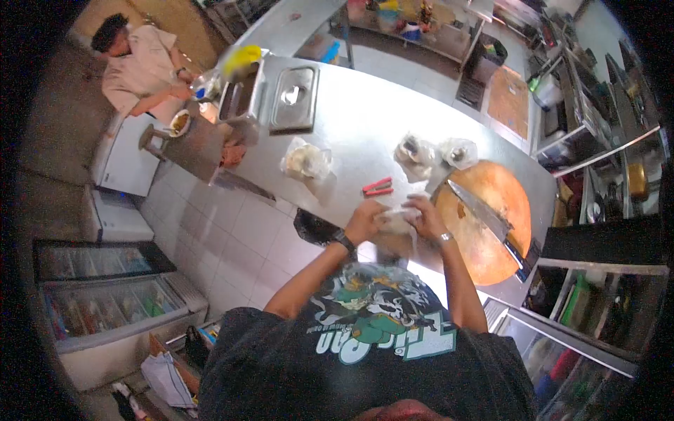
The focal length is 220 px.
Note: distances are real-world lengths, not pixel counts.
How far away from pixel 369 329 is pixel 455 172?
20.43 inches

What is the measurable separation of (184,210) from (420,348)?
80.75 inches

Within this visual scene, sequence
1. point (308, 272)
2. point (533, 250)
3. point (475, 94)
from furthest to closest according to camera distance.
point (475, 94)
point (533, 250)
point (308, 272)

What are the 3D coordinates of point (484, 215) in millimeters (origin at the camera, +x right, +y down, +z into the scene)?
(421, 11, 553)

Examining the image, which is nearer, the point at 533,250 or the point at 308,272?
the point at 308,272

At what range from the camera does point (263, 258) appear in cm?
146.5

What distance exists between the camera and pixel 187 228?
1.567m

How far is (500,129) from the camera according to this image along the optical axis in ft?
4.420

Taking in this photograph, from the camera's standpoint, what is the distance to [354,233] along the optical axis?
517 millimetres

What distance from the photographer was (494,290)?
578mm

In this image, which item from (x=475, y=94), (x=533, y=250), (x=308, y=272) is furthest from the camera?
(x=475, y=94)

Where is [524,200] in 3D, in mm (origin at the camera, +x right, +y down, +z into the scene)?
(602, -38, 537)

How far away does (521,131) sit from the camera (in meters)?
1.311

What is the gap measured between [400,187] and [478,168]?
0.877 feet

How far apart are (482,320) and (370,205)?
1.303ft

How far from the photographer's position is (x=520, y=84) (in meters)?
1.339

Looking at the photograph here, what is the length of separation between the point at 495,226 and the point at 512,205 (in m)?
0.103

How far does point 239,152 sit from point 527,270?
1.162 m

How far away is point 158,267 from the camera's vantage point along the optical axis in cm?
141.6

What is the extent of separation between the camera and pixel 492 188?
558 mm

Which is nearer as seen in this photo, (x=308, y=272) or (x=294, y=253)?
(x=308, y=272)

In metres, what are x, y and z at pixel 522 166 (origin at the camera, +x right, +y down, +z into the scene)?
(0.651, -0.166, 0.579)

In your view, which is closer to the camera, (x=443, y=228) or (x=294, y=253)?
(x=443, y=228)
